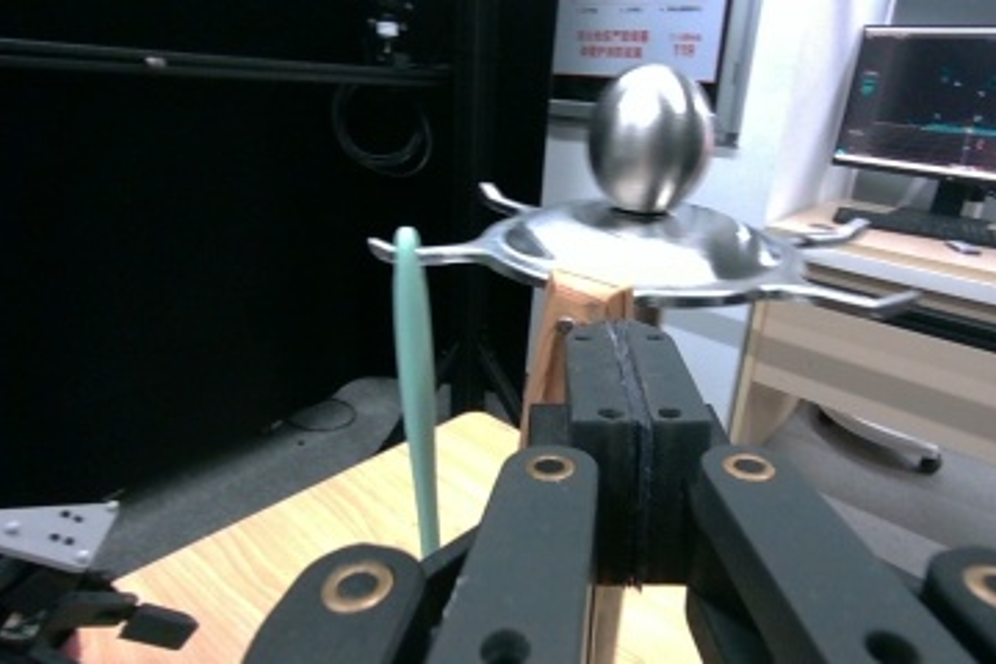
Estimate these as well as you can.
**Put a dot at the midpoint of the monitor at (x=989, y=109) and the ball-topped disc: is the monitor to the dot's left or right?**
right

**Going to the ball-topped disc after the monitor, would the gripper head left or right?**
left

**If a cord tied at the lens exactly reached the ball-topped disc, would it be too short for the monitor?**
yes

